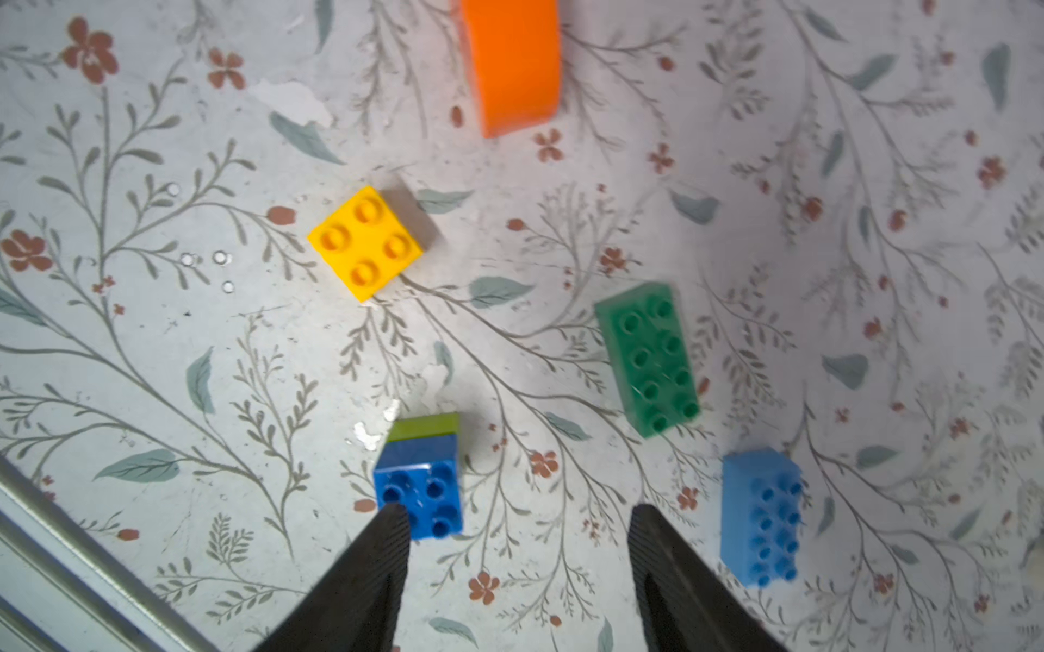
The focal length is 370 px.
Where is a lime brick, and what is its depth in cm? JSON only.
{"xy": [424, 426], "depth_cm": 17.0}
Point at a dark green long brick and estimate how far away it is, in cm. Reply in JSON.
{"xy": [649, 358], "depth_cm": 16.6}
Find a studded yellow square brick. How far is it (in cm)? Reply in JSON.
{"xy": [366, 242], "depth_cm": 14.6}
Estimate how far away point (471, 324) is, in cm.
17.7
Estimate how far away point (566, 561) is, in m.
0.21
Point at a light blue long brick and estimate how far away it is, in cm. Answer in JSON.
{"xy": [759, 517], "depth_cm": 19.2}
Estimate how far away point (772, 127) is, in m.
0.18
